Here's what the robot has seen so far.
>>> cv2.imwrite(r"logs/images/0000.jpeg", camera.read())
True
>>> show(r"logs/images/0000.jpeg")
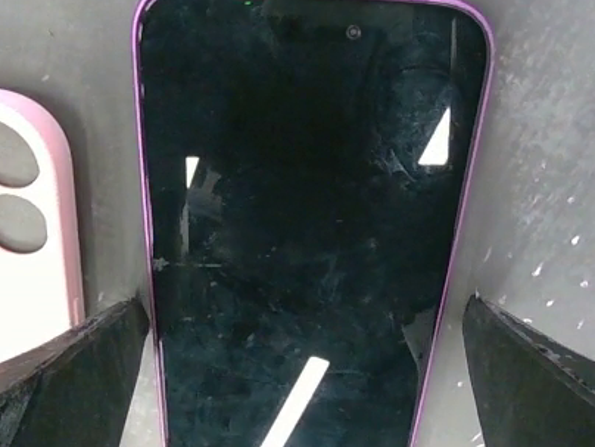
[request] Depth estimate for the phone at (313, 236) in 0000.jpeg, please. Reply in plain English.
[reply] Approximately 0.13 m.
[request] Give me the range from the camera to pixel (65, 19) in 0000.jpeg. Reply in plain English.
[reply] That's 0.12 m.
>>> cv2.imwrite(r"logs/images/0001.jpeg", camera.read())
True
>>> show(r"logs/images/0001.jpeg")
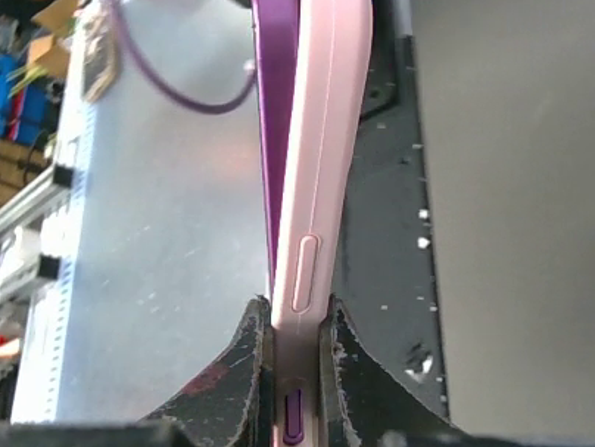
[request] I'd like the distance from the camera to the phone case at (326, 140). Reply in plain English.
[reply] It's about 0.10 m away.
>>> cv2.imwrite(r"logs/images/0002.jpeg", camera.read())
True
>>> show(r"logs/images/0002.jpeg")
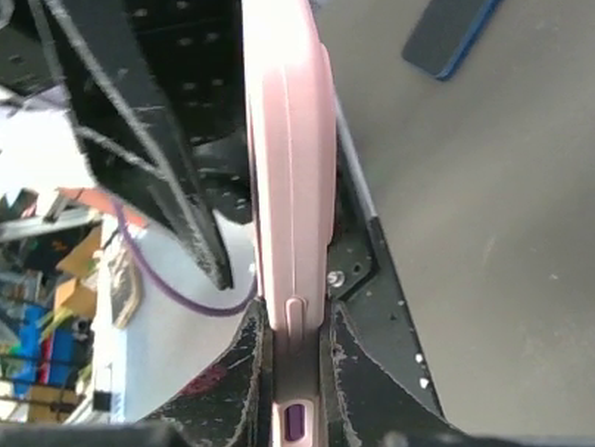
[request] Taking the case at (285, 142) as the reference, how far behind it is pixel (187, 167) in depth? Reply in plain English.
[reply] Pixel (187, 167) sits 0.08 m further back.
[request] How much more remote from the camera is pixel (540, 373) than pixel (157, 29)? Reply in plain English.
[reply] Looks like 0.11 m.
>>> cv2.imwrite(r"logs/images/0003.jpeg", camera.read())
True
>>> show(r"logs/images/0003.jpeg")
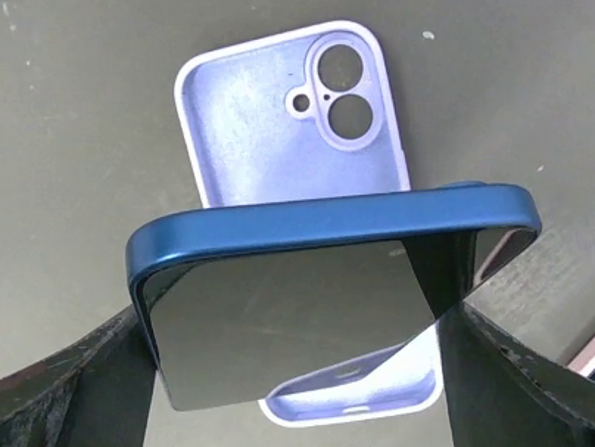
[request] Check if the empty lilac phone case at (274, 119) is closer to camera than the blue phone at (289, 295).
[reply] no
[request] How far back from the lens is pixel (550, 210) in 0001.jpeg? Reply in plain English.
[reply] It's roughly 0.28 m from the lens.
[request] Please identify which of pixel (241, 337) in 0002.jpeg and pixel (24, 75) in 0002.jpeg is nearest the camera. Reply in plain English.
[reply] Pixel (241, 337) in 0002.jpeg is nearer the lens.
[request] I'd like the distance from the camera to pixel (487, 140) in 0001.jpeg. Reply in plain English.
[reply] I'd say 0.31 m.
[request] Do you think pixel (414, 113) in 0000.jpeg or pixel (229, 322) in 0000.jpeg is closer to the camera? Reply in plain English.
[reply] Pixel (414, 113) in 0000.jpeg is in front.
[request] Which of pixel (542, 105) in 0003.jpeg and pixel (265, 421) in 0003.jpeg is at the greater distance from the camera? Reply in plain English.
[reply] That would be pixel (265, 421) in 0003.jpeg.
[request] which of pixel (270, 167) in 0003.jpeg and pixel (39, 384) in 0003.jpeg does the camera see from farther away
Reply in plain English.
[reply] The more distant is pixel (270, 167) in 0003.jpeg.
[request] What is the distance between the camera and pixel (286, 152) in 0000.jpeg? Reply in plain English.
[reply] About 0.12 m.
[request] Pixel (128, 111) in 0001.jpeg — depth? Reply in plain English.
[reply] Roughly 0.67 m.
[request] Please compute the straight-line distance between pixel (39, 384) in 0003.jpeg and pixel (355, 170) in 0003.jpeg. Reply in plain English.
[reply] Looks like 0.15 m.
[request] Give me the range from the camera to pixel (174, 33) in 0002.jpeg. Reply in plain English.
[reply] Roughly 0.20 m from the viewpoint.
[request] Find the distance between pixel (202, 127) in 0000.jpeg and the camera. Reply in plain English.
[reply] About 0.12 m from the camera.
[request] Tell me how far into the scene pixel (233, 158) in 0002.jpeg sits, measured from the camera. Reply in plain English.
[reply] It's 0.41 m away.
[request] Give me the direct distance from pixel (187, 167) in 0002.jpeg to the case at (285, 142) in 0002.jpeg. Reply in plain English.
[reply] Looks like 0.08 m.
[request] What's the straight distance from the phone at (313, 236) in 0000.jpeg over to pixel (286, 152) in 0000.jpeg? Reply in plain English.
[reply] Straight line: 0.02 m.
